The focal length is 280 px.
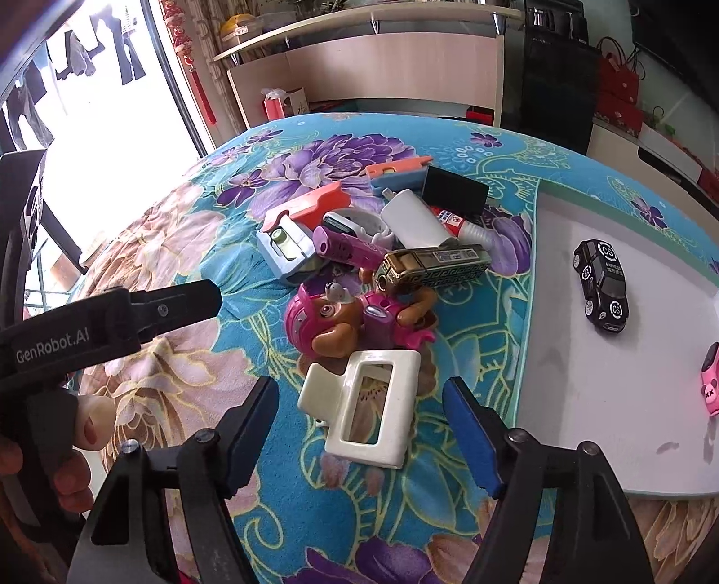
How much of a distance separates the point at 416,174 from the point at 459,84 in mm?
1285

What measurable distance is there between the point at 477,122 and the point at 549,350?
1.42m

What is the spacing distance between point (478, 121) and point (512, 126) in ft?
0.67

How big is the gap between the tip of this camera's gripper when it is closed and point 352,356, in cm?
1.4

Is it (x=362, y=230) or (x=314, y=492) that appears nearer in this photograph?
(x=314, y=492)

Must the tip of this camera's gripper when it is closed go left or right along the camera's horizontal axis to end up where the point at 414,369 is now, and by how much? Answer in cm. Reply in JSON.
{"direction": "right", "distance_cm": 2.3}

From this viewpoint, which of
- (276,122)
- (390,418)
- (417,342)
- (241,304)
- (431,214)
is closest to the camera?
(390,418)

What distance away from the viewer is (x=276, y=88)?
1144mm

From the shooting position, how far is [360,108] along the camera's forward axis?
1439 mm

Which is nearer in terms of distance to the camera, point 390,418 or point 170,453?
point 170,453

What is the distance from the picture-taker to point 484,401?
0.12 meters

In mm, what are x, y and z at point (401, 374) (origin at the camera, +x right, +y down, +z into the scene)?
(18, 28, 112)

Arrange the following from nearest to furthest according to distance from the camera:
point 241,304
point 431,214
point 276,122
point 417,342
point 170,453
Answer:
1. point 170,453
2. point 417,342
3. point 431,214
4. point 241,304
5. point 276,122

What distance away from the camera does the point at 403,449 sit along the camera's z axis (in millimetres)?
95

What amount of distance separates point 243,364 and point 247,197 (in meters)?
0.21

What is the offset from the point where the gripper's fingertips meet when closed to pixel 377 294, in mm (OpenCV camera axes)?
(9, -44, 17)

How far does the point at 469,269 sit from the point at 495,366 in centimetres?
6.0

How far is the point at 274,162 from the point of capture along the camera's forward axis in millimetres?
320

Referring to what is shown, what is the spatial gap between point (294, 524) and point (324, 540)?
0.02 metres

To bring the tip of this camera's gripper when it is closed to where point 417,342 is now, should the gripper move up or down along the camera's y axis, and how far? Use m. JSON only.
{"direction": "up", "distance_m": 0.020}

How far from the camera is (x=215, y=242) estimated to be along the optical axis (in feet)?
0.77

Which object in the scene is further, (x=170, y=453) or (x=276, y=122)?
(x=276, y=122)

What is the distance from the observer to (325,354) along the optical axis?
135 mm

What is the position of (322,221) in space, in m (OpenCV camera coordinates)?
(-0.024, -0.060, 0.183)

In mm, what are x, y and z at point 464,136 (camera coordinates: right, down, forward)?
(140, -227, 292)

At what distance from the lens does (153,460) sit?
0.06 meters

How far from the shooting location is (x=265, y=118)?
1.19m
